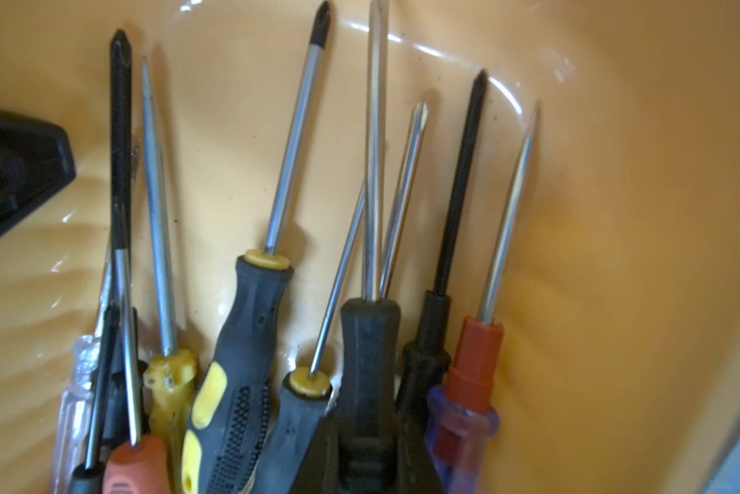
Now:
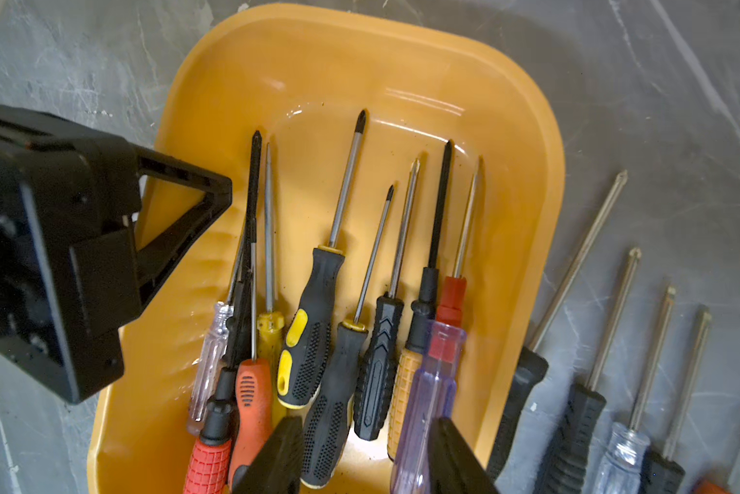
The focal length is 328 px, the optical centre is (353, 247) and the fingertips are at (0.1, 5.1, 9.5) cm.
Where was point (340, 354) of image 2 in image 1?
[286, 432]
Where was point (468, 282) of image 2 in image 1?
[507, 326]
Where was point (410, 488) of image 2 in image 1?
out of view
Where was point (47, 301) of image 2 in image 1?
out of view
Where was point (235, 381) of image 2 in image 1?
[100, 491]
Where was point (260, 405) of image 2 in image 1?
out of view
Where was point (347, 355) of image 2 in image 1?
[297, 436]
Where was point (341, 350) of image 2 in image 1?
[287, 426]
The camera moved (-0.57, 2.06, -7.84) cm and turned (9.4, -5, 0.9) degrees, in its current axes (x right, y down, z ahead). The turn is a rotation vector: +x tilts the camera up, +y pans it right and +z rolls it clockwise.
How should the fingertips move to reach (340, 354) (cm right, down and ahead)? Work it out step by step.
Same point in image 1: (286, 432)
Lens distortion: small
Corrected for the turn = (286, 432) rotated by (-9.4, 5, -0.9) degrees = (313, 508)
Disparity in y = 508 - 354 = 154 px
Pixels from centre = 508 - 247 = 261 px
Depth = (focal length · move down - pixels from centre · move ahead) / disparity = (328 · 2.06 - 261 · (-7.84)) / 154 = (675.68 - (-2046.24)) / 154 = 2721.92 / 154 = 17.7 cm
Right of the camera ≈ -0.7 cm
Down from the camera ≈ 5.4 cm
From the fingertips = (right, down, depth) - fingertips = (-0.7, 5.4, 17.7) - (0.1, 5.1, 9.5) = (-0.8, 0.3, 8.2) cm
If I closed now, would that point be between the fingertips? no
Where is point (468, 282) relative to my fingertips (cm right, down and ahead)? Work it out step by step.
Same point in image 1: (507, 326)
Lens distortion: small
Corrected for the turn = (507, 326) rotated by (-9.4, 5, -0.9) degrees = (556, 388)
Disparity in y = 388 - 282 = 106 px
Pixels from centre = 388 - 247 = 141 px
Depth = (focal length · move down - pixels from centre · move ahead) / disparity = (328 · 2.06 - 141 · (-7.84)) / 106 = (675.68 - (-1105.44)) / 106 = 1781.12 / 106 = 16.8 cm
Right of the camera = (x - centre x) · depth / focal length = (468 - 353) · 16.8 / 328 = 5.9 cm
Down from the camera = (y - centre y) · depth / focal length = (282 - 247) · 16.8 / 328 = 1.8 cm
From the fingertips = (right, down, depth) - fingertips = (5.9, 1.8, 16.8) - (0.1, 5.1, 9.5) = (5.8, -3.3, 7.3) cm
If I closed now, would that point be between the fingertips? no
